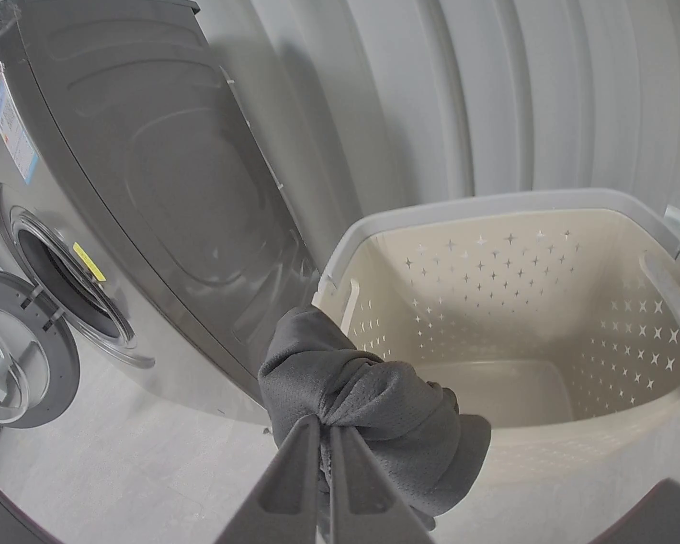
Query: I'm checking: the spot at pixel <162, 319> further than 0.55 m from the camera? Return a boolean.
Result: false
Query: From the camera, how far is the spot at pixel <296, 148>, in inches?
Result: ~24.8 in
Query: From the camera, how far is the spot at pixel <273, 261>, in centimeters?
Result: ~47.7 cm
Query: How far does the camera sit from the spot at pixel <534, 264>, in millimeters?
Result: ~297 mm
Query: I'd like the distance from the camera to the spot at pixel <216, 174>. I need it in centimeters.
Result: ~35.5 cm
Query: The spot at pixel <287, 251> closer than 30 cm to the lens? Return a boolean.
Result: false
